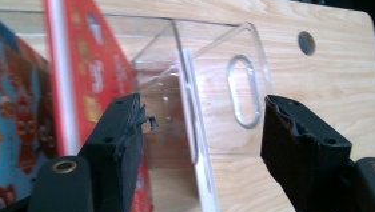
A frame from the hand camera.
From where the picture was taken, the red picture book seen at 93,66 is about 0.156 m away.
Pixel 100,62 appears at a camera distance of 0.177 m.
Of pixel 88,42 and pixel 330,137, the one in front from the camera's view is pixel 330,137.
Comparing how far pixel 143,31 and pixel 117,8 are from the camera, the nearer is pixel 143,31.
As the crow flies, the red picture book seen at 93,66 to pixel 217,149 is 0.290 m.
